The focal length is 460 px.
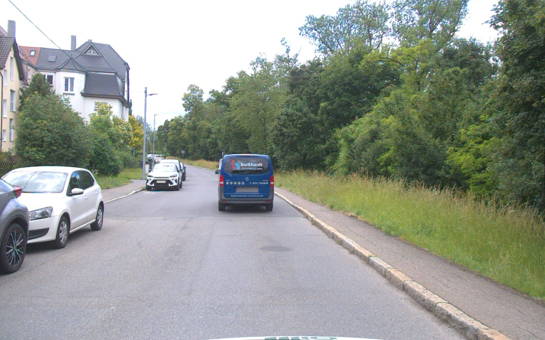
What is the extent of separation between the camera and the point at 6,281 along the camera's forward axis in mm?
5804

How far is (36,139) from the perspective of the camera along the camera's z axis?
966 inches

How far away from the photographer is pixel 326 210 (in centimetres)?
1508

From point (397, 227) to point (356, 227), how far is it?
0.95 m

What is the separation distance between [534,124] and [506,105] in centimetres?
124

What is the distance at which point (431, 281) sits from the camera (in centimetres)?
581

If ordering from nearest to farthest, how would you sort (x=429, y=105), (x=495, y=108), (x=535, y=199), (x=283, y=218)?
(x=535, y=199)
(x=495, y=108)
(x=283, y=218)
(x=429, y=105)

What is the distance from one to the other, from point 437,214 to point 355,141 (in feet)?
37.9

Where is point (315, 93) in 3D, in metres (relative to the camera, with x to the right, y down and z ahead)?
(3.56, -6.41, 42.01)

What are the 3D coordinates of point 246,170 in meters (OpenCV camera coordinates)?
(-0.95, 0.11, 14.37)

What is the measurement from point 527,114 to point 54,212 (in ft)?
32.3

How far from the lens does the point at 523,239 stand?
8268mm

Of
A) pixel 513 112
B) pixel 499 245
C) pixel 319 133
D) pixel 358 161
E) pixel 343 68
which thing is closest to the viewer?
pixel 499 245

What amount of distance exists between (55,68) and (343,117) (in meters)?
42.3

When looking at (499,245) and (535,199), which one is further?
(535,199)

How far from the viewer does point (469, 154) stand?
48.7ft

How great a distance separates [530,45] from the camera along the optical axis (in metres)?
9.07

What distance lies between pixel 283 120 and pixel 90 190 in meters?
31.3

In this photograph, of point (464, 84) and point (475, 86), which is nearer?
point (464, 84)

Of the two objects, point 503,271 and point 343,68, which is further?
point 343,68

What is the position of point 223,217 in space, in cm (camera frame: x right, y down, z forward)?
(-157, 141, 1342)

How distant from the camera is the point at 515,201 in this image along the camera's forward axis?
9394 millimetres

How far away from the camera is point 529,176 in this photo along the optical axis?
9594 mm
